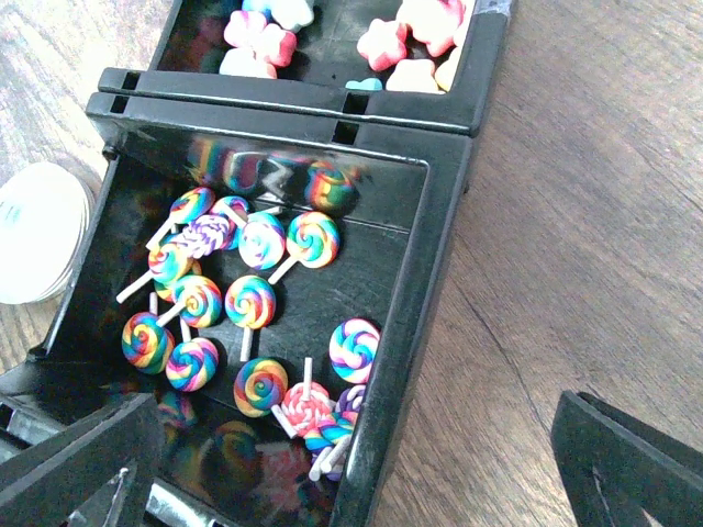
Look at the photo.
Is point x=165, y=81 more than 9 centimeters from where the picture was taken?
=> yes
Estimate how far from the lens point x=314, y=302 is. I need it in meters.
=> 0.194 meters.
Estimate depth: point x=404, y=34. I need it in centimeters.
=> It's 19.6 centimeters away.
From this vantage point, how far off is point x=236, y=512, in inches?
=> Approximately 4.5 inches.
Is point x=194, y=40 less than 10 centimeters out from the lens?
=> no
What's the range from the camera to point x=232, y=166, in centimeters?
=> About 16.6 centimeters.
